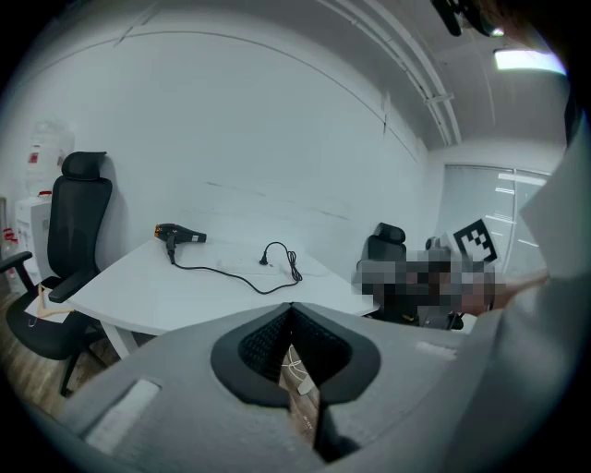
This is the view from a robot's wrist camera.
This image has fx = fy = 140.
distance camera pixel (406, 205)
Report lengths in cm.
It's 149.0 centimetres away.
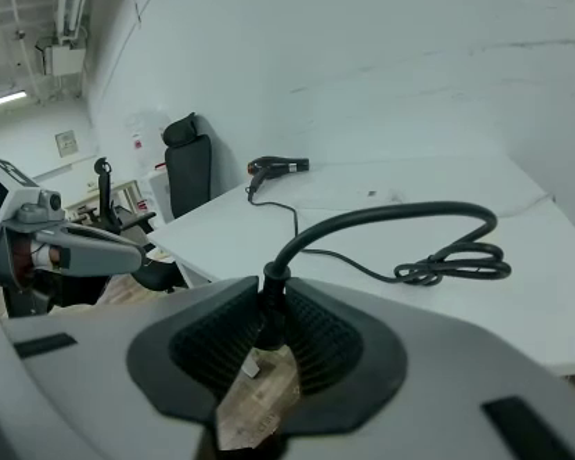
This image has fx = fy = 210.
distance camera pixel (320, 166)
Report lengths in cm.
It's 75.8 centimetres away.
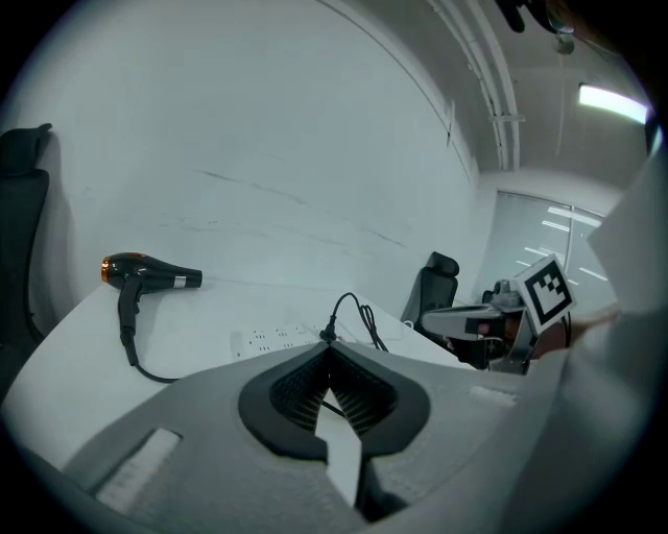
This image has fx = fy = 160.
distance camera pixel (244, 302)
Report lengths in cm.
It's 36.8 centimetres away.
